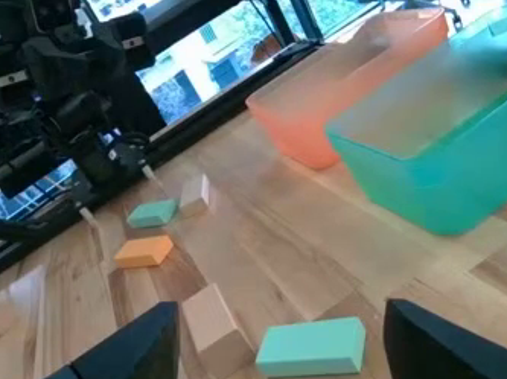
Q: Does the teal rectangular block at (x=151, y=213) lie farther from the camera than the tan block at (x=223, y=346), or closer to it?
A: farther
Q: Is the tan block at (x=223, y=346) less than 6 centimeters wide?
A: yes
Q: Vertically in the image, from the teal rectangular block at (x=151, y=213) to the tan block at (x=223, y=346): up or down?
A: down
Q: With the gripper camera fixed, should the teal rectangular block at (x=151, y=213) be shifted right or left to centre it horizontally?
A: right
